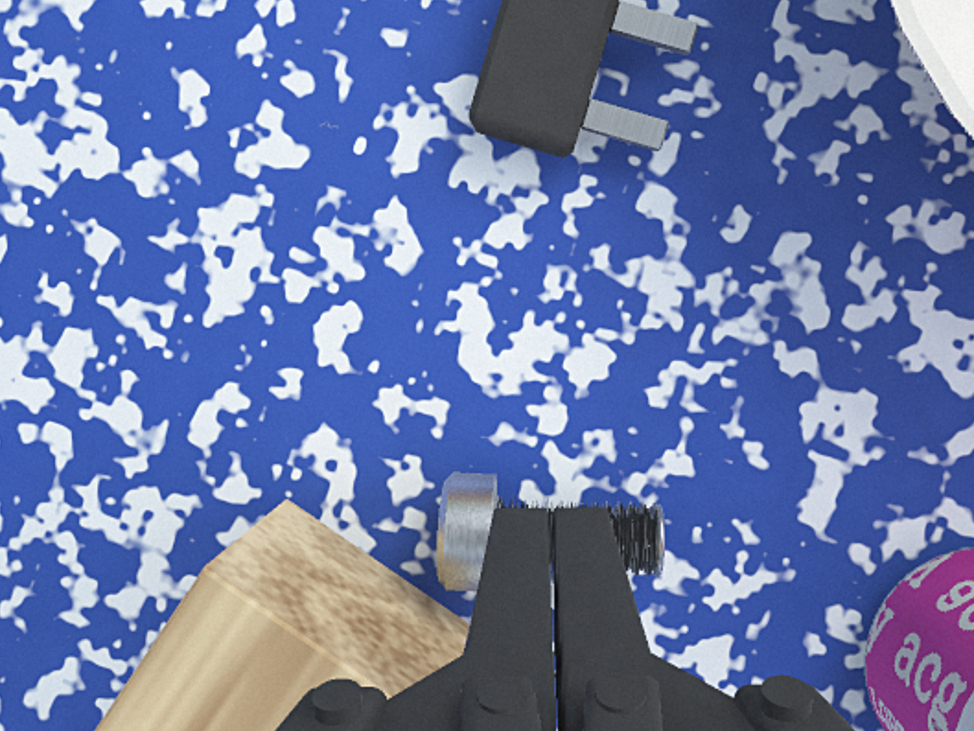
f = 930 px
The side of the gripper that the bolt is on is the left.
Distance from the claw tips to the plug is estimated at 115mm.
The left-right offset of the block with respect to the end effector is 47mm to the left.
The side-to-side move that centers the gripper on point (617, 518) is 16mm to the right.
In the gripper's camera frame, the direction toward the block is down.
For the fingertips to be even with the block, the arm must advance 27mm.
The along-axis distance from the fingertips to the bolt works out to 58mm.
